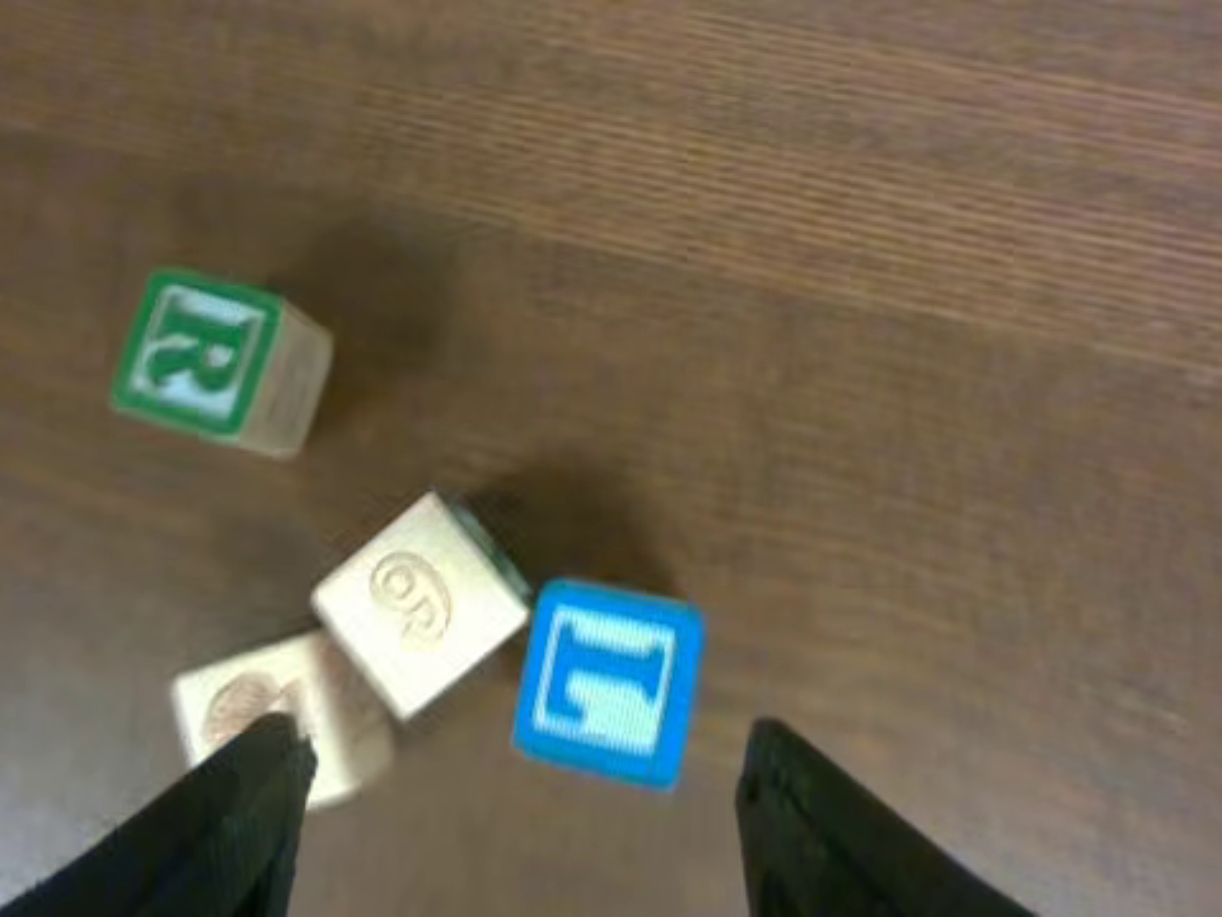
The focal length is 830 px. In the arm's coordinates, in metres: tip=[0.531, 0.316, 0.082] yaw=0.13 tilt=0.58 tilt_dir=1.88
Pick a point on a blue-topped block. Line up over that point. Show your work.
Blue-topped block: at (617, 640)
Going straight down, the gripper lands at: (552, 693)
Error right in the picture ≈ 0.011 m
Error up in the picture ≈ 0.010 m
Picture right, in the arm's axes = (cos(yaw), sin(yaw)) = (cos(0.13), sin(0.13)) = (0.992, 0.130)
Picture up, in the arm's axes = (-sin(yaw), cos(yaw)) = (-0.130, 0.992)
Move = error right * picture right + error up * picture up = 0.011 * (0.992, 0.130) + 0.010 * (-0.130, 0.992) = (0.010, 0.011) m
Goal = tip + move = (0.531, 0.316) + (0.010, 0.011) = (0.541, 0.327) m
Length of the move = sqrt(0.010^2 + 0.011^2) = 0.015 m
Lined up before the move (within 0.02 m)? 0.015 < 0.02, so yes
